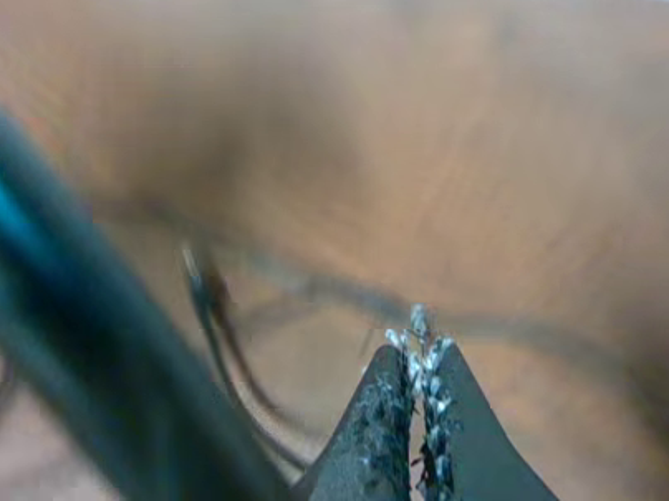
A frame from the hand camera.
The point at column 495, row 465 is 20 cm above the table.
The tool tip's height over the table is 17 cm.
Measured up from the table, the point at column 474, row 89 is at 0 cm.
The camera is 26 cm above the table.
